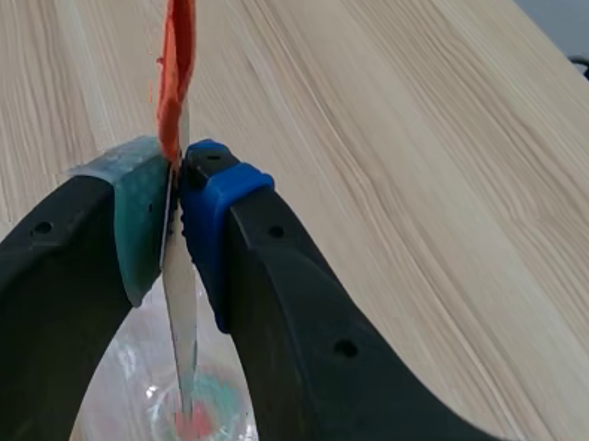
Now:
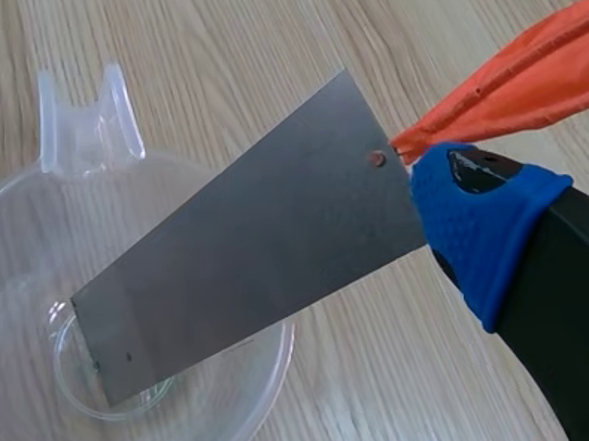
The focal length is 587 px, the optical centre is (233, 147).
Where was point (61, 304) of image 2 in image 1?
[154, 388]
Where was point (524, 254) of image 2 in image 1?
on the gripper
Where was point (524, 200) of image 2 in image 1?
on the gripper
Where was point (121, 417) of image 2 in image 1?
out of view
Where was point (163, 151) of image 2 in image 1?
hidden
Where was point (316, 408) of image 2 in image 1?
out of view
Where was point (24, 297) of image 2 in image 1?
[129, 386]
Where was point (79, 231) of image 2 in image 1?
[161, 338]
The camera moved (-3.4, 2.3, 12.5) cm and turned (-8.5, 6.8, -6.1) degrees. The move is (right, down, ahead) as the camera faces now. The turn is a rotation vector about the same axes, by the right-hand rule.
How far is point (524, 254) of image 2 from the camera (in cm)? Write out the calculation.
Match in image 1: it moves with the camera, so can't triangulate
Depth ~ 8.5 cm
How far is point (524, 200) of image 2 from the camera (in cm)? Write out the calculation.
Match in image 1: it moves with the camera, so can't triangulate
Depth ~ 8.2 cm
